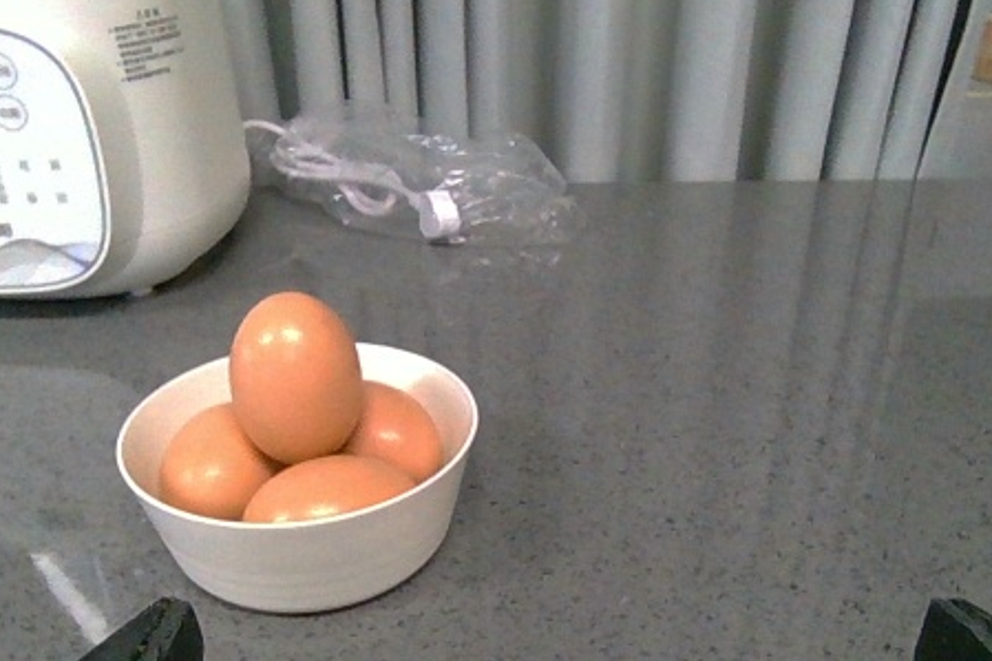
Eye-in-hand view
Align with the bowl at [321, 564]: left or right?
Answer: The bowl? left.
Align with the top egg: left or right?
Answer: The top egg? left.
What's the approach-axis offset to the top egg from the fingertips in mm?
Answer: That'd be 164 mm.
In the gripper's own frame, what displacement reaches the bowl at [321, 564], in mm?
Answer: Shift 52 mm to the left, 93 mm down and 125 mm forward.
